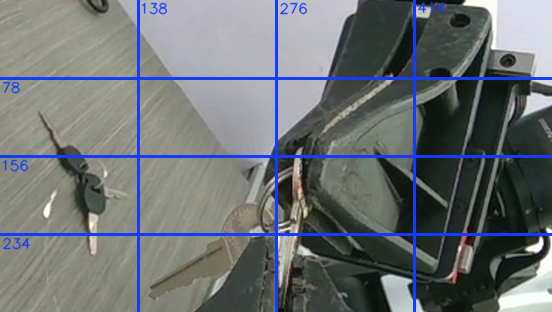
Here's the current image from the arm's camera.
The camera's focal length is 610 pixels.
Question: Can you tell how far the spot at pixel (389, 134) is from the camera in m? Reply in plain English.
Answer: It's roughly 0.189 m from the lens.

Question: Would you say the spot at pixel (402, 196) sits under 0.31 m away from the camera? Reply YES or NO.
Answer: YES

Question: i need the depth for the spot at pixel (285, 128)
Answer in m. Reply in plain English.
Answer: It's 0.737 m away.

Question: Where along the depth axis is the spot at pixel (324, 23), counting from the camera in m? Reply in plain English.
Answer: It's roughly 0.673 m from the lens.

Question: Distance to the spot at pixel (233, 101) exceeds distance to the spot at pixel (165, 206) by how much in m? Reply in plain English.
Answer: 0.173 m, approximately.

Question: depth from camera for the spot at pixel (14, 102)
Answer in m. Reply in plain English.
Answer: Roughly 0.450 m from the viewpoint.

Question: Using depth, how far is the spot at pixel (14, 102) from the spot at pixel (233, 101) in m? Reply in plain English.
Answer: Looks like 0.309 m.

